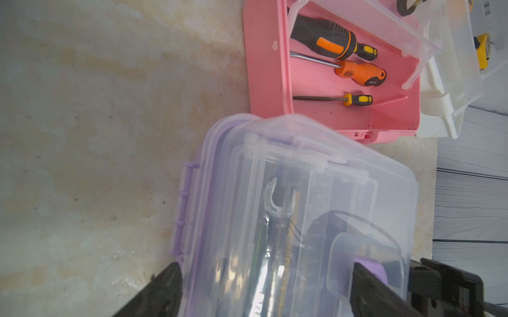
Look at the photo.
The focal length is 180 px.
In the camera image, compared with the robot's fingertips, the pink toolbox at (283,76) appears higher.
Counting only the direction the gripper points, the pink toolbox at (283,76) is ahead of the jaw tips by 0.08 m.
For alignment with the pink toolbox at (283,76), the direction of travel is right.
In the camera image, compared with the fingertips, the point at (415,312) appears lower.
